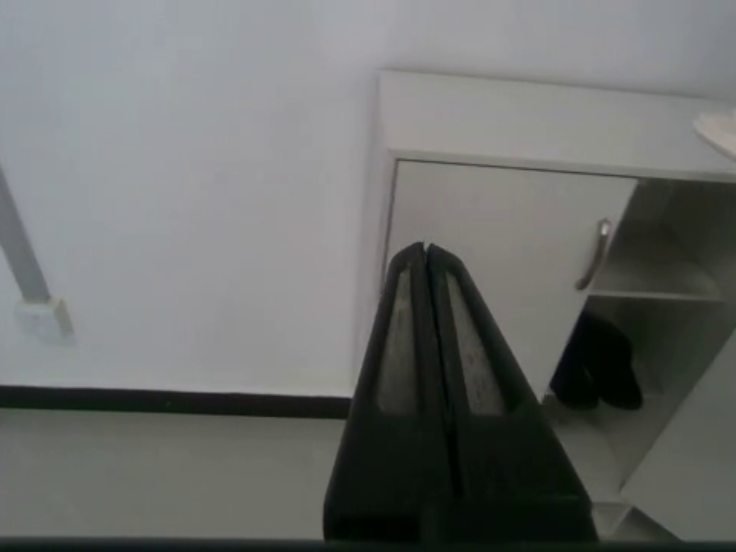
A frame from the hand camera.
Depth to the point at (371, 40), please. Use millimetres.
639mm
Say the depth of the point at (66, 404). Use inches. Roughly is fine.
40in
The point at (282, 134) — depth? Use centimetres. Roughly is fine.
71cm
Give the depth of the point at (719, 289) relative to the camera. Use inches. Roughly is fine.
26in
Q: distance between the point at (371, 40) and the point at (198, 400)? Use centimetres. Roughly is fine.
76cm
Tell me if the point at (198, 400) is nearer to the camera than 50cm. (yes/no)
No
